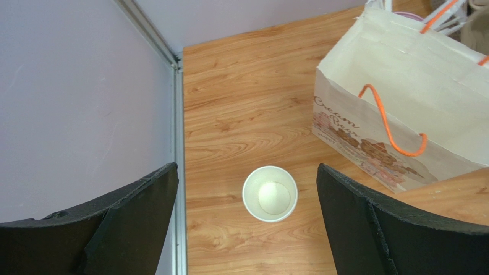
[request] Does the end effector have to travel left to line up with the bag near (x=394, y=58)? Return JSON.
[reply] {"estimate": false}
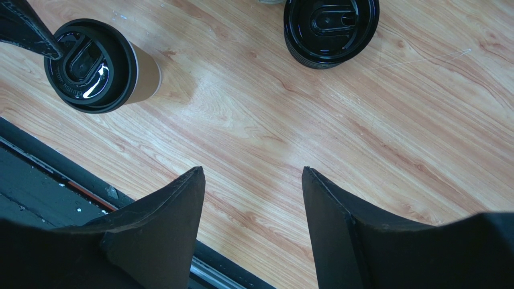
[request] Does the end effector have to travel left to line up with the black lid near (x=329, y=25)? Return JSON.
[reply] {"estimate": false}
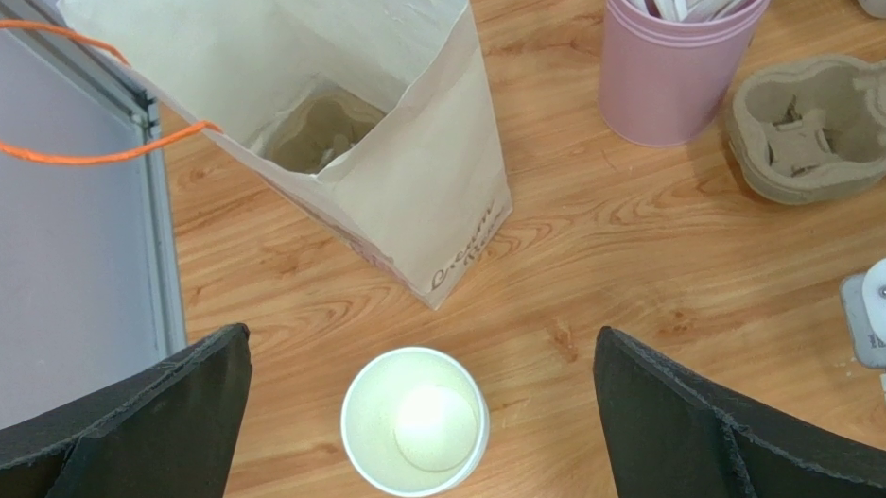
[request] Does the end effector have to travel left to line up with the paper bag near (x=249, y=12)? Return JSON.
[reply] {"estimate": true}
